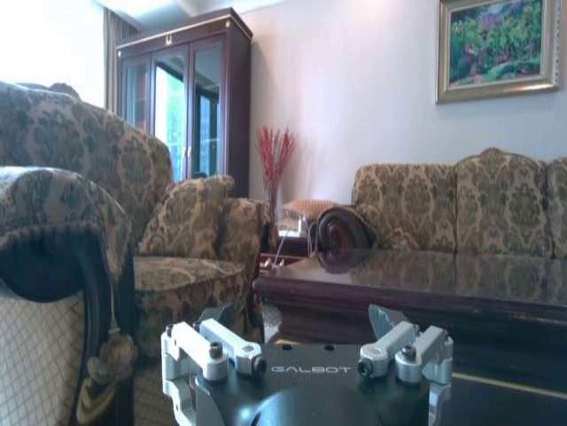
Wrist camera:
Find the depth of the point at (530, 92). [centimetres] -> About 215.4 centimetres.
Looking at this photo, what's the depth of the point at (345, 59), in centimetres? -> About 272.4 centimetres.
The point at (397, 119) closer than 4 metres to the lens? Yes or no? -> Yes.
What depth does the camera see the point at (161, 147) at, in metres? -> About 1.681 metres.
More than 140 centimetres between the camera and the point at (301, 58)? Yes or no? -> Yes.
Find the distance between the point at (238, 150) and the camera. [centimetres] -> About 289.3 centimetres.
